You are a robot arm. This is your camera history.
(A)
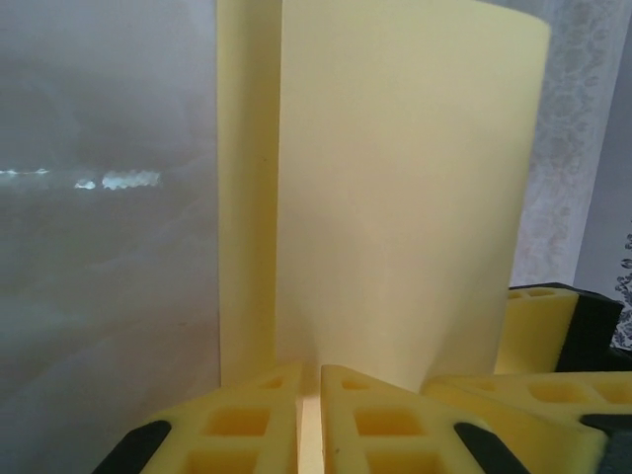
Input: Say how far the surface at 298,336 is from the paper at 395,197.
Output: Roughly 4.1 centimeters
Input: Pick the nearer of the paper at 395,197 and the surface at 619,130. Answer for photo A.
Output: The paper at 395,197
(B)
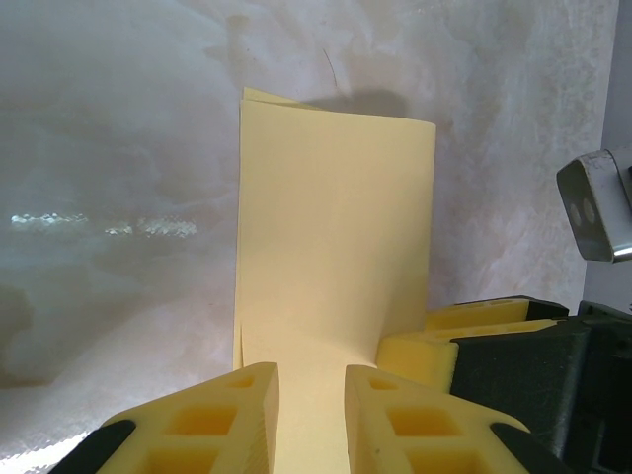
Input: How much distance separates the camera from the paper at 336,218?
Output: Roughly 14.8 centimeters
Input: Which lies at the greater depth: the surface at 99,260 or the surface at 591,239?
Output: The surface at 591,239
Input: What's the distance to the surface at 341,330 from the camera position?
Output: Roughly 15.3 centimeters
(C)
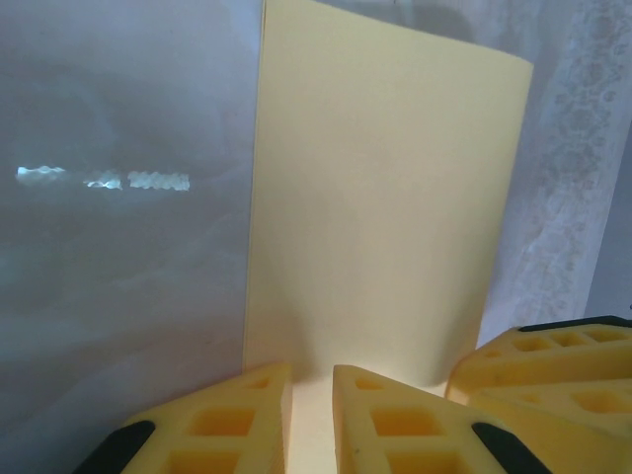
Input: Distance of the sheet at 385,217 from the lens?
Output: Roughly 11.2 centimeters
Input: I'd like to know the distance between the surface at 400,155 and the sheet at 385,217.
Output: Roughly 1.8 centimeters
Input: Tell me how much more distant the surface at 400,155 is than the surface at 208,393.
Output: Roughly 3.7 centimeters
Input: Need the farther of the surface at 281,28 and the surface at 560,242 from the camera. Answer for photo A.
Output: The surface at 560,242
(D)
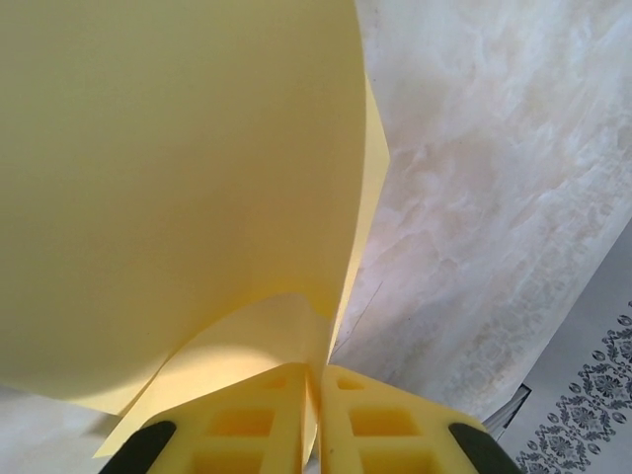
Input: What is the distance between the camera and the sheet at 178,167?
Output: Roughly 7.2 centimeters
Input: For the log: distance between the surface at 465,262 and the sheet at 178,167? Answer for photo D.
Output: Roughly 15.0 centimeters
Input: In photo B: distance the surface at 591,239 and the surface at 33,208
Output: Roughly 17.9 centimeters
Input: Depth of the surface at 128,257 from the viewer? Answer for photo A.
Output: Roughly 7.1 centimeters
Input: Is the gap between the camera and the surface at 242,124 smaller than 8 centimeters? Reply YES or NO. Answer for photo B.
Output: NO
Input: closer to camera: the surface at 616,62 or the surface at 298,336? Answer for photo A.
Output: The surface at 298,336
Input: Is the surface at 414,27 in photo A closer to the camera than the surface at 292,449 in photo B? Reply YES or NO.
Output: YES
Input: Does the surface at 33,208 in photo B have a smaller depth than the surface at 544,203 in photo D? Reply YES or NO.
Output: YES
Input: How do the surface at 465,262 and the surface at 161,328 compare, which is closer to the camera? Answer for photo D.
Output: The surface at 161,328
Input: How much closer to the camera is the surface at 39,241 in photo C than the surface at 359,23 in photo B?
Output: 10.1 centimeters
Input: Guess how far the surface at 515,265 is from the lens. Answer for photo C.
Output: Roughly 22.2 centimeters
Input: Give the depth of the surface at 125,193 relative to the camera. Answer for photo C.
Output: Roughly 6.1 centimeters
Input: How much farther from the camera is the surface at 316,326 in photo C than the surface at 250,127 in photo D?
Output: 2.4 centimeters
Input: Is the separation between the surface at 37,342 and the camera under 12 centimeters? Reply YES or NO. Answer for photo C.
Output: YES
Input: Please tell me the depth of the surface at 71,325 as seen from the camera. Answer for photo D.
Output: Roughly 7.4 centimeters
